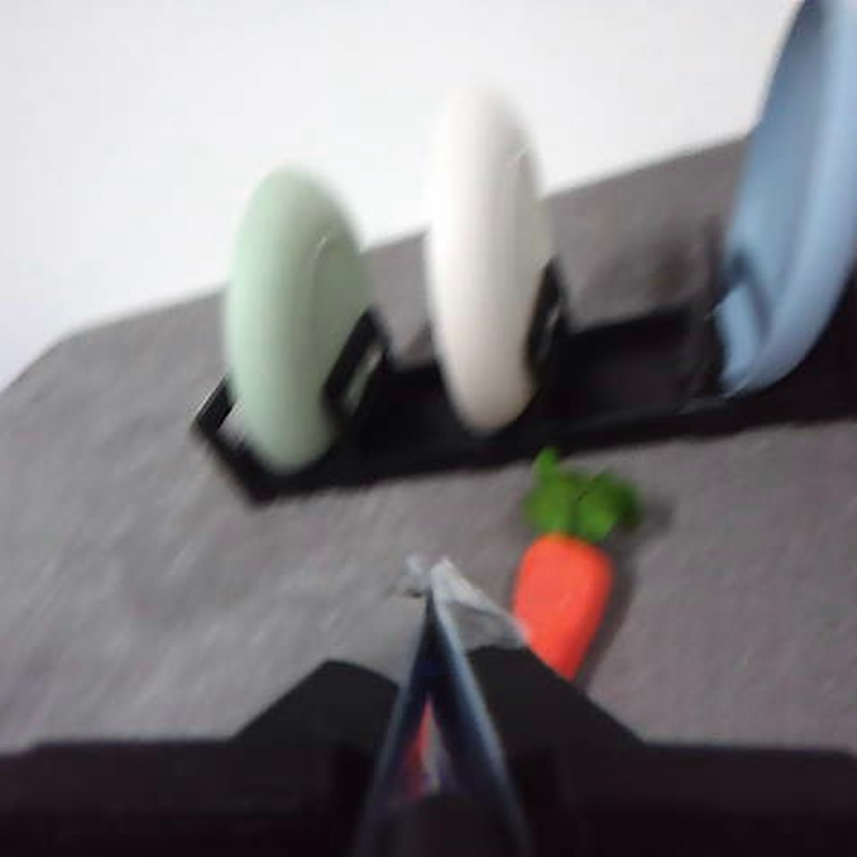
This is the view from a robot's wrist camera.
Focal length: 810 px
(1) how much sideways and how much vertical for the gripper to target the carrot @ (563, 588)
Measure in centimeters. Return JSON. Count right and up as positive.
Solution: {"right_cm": 5.9, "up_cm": -12.4}
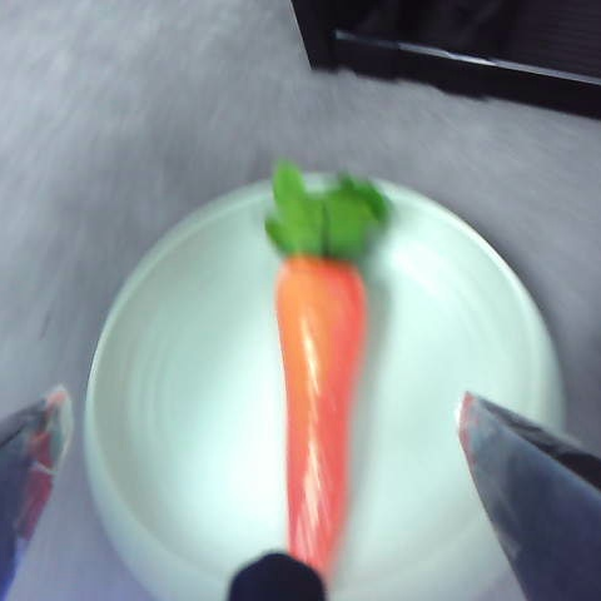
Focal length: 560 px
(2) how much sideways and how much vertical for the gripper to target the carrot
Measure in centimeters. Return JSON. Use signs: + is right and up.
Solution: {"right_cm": 2.4, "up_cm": 1.2}
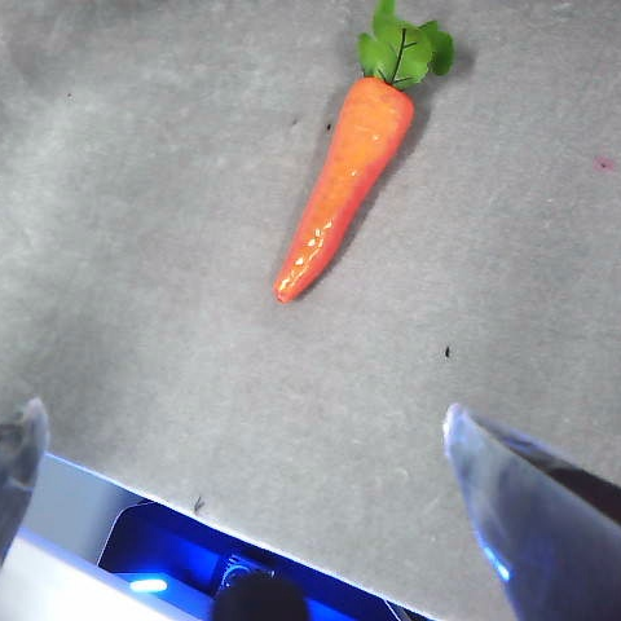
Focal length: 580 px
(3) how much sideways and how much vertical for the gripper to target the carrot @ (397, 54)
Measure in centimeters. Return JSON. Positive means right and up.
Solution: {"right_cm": 8.3, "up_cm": 8.6}
